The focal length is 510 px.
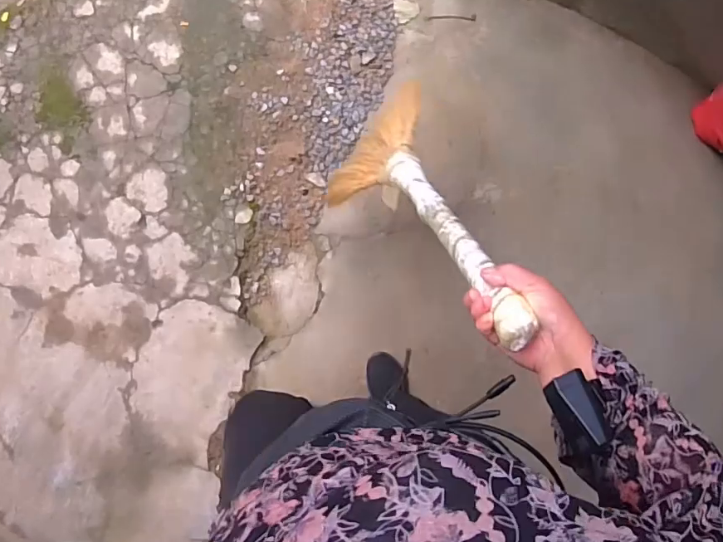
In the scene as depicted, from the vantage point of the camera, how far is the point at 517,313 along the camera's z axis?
17.49 inches

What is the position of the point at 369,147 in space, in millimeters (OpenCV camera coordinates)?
(21, -249, 1030)

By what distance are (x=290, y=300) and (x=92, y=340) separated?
1.950ft

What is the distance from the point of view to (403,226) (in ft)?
4.618

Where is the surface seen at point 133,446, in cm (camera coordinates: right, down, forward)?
(-64.5, 53.5, 134.0)

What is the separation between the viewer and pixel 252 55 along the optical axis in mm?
1419

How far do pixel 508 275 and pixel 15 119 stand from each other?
1623 millimetres

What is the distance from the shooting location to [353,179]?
100.1cm

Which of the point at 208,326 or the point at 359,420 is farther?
the point at 208,326

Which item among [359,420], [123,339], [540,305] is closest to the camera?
[540,305]

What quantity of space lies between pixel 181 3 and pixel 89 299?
99.8 centimetres

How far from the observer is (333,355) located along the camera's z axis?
1.370 m

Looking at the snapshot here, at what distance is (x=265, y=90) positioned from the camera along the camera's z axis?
4.673ft

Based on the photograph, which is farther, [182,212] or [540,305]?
[182,212]

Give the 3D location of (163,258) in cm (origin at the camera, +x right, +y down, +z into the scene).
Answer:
(-55.8, -3.3, 137.2)

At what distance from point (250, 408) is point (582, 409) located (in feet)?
2.038

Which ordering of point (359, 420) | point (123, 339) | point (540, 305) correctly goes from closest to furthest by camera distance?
point (540, 305) < point (359, 420) < point (123, 339)

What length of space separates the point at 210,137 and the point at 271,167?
0.202m

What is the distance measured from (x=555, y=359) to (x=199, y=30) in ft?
4.694

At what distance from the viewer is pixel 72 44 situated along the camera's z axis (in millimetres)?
1384

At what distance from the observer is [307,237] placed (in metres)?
1.422

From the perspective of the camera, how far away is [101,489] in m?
1.324
